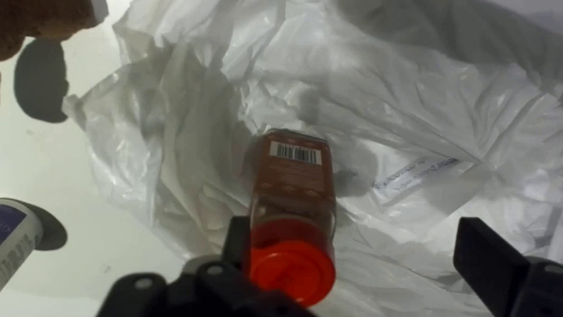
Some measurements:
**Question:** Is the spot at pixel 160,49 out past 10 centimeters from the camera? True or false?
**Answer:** True.

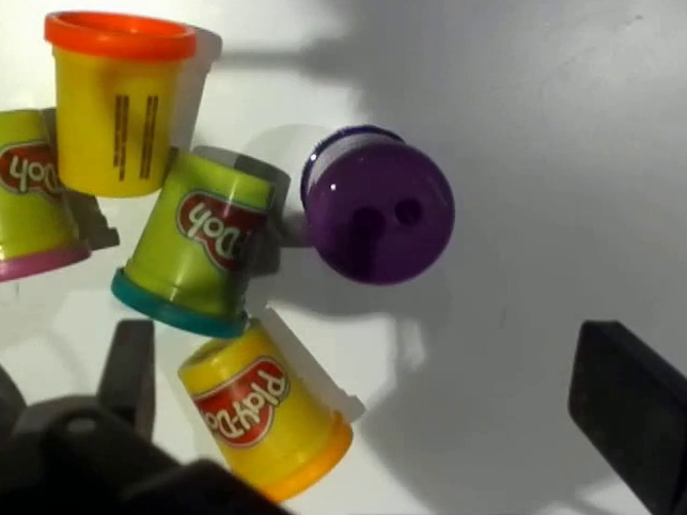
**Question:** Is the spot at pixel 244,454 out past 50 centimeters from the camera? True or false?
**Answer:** False.

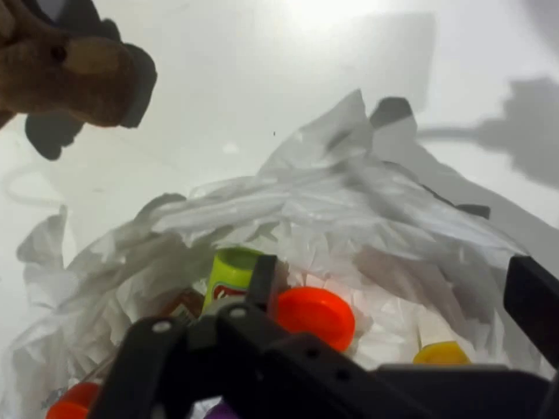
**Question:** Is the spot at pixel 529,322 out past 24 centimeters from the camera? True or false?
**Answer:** False.

